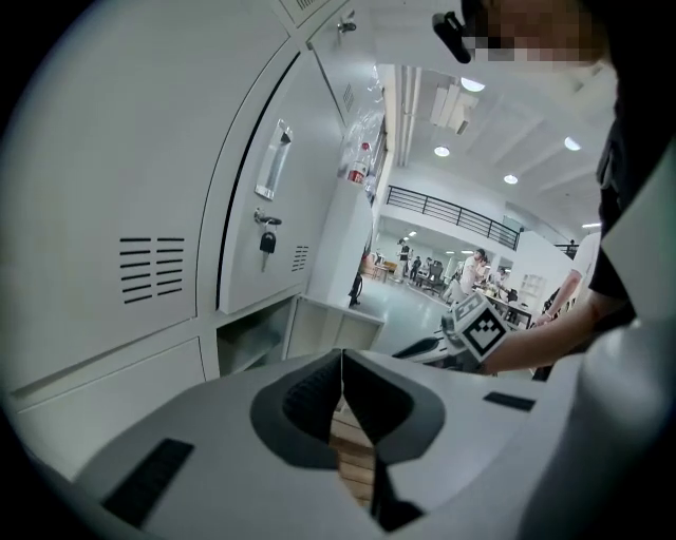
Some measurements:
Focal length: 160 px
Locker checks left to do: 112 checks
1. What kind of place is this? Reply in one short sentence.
It is a large, bright indoor workspace with white walls and an upper level.
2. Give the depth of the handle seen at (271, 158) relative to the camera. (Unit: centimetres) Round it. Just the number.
18
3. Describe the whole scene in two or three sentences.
A pale metal cabinet with locking doors fills the left side, and the dark-edged jaws of a gripper are in the foreground. On the right, a person in dark clothing reaches toward a device with a black-and-white square marker. Behind them is a bright open room with people, tables and a black-railed balcony.
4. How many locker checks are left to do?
112 checks
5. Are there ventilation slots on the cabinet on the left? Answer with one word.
Yes
